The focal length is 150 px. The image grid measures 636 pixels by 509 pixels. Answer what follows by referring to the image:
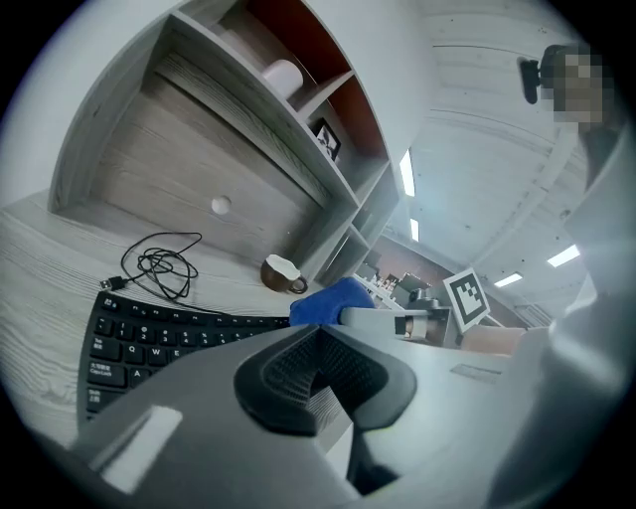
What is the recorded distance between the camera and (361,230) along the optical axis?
0.632m

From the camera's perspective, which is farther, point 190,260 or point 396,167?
point 396,167

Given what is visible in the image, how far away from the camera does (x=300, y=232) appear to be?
0.541 metres

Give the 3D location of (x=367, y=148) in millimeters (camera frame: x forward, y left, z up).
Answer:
(465, -179, 376)

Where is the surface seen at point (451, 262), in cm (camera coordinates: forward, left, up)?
(414.5, -461.6, -37.5)

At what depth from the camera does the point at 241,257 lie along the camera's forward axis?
42.1 cm

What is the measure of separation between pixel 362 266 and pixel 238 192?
276.8 cm

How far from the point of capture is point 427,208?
9.650 feet

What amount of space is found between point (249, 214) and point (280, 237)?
13.4 centimetres

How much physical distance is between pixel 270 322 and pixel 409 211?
14.373 feet

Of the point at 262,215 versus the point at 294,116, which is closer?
the point at 294,116

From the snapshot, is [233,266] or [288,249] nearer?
[233,266]

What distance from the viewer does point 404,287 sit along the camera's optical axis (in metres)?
2.402

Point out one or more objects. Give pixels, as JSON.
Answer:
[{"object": "keyboard", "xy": [149, 333]}]

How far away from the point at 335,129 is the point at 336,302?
0.527m

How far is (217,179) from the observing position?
0.296m

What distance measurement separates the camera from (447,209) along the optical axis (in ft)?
8.128

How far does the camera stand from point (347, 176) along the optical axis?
53.6cm
